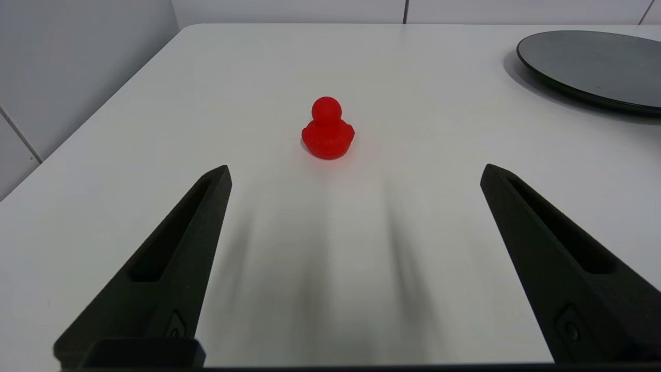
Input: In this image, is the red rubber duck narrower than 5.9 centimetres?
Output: Yes.
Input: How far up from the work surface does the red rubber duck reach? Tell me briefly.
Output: The red rubber duck stands 4 centimetres high.
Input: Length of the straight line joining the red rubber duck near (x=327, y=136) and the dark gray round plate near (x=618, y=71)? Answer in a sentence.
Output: The red rubber duck near (x=327, y=136) and the dark gray round plate near (x=618, y=71) sit about 40 centimetres from each other.
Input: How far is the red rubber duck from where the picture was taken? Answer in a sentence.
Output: The distance between the lens and the red rubber duck is 28 centimetres.
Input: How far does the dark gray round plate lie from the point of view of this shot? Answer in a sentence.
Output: From the viewpoint of this photo, the dark gray round plate is 41 centimetres away.
